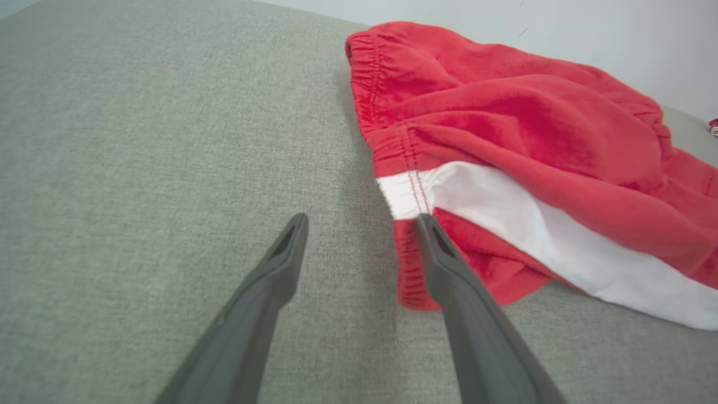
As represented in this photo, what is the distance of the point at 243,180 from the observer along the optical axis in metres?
0.13

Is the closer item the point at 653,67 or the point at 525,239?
the point at 525,239

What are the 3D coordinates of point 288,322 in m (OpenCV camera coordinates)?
(-0.028, 0.044, 0.106)

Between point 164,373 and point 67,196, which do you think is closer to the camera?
point 164,373

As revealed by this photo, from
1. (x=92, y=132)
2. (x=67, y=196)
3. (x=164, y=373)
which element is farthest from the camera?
(x=92, y=132)

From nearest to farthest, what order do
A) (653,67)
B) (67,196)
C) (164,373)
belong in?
(164,373), (67,196), (653,67)

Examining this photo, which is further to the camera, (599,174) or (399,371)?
(599,174)

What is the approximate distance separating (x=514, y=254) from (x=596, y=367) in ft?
0.22

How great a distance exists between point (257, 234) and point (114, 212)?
0.201 feet

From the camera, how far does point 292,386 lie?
0.315ft

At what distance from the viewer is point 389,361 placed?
0.11 m

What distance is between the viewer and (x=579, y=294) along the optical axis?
13.8 cm

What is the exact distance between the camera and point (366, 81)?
0.521 feet

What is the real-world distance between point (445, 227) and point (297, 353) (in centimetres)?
8.1

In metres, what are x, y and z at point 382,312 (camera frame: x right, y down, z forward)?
(0.010, 0.043, 0.115)

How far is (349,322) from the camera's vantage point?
110mm

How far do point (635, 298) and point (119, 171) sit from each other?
271 millimetres

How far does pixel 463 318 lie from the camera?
6.7 centimetres

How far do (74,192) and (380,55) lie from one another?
0.17m

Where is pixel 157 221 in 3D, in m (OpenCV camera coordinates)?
(-0.087, 0.004, 0.115)

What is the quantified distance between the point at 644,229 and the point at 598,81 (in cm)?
14.9

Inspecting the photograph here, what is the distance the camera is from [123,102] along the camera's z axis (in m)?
0.15

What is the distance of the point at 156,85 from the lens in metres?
0.16
